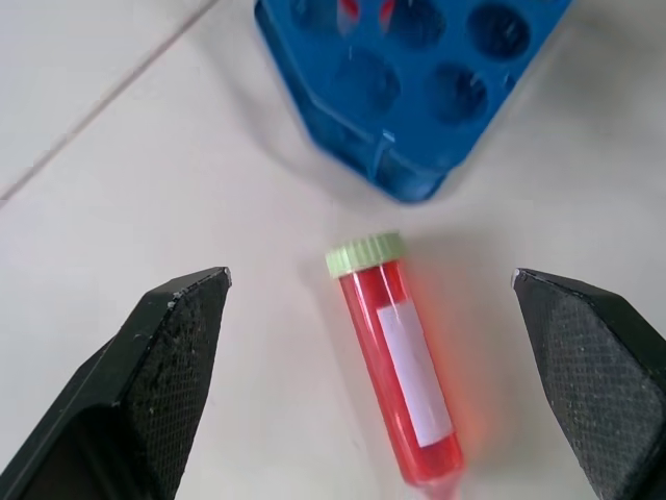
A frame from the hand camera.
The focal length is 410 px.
[request] What is the distance between the camera and pixel <323, 152>?
a. 0.199 m b. 0.125 m
[reply] a
[request] Is pixel <458, 136> in front of pixel <246, 97>, as seen from the camera?
a. No b. Yes
[reply] b
[request] Would pixel <460, 213> be farther from the viewpoint than pixel <421, 481>?
a. No b. Yes
[reply] b
[request] Quick one: depth of pixel <347, 204>?
a. 0.662 m b. 0.362 m c. 0.198 m
[reply] c
[request] Distance of pixel <372, 273> from the lens?
a. 0.172 m b. 0.058 m c. 0.034 m d. 0.100 m
[reply] a
[request] Pixel <347, 204> and pixel <460, 213>: distance?
a. 0.054 m b. 0.118 m c. 0.550 m d. 0.254 m
[reply] a
